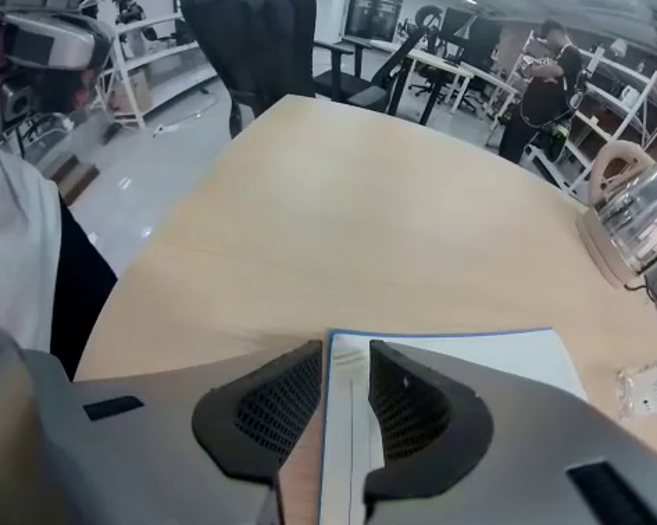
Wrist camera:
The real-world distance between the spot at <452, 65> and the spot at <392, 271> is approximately 85.9in.
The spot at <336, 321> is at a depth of 5.2in.
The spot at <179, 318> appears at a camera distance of 4.9in.
